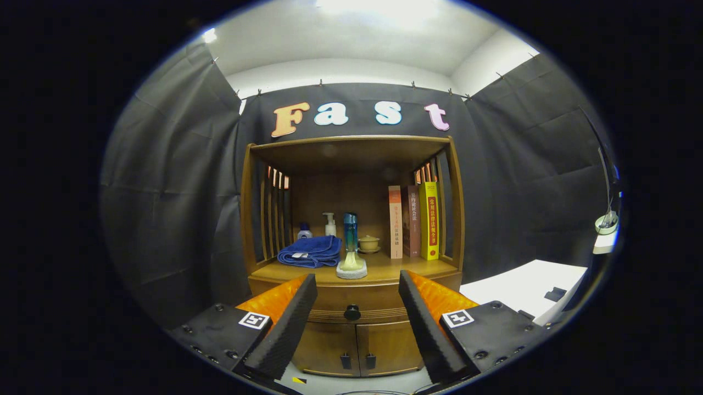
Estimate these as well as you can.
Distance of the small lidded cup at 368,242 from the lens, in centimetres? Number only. 66.3
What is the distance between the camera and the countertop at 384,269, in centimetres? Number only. 46.3
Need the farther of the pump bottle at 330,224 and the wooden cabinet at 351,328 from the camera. pump bottle
